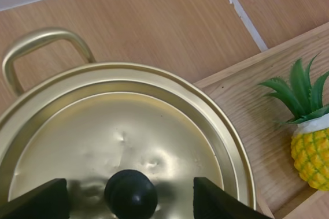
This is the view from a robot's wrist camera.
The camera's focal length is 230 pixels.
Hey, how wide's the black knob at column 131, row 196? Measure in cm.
Roughly 2.9 centimeters

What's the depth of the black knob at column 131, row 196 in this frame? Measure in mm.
Roughly 108 millimeters

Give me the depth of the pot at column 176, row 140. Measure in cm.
Roughly 15.2 centimeters

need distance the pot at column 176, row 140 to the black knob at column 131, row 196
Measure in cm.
Roughly 5.7 centimeters

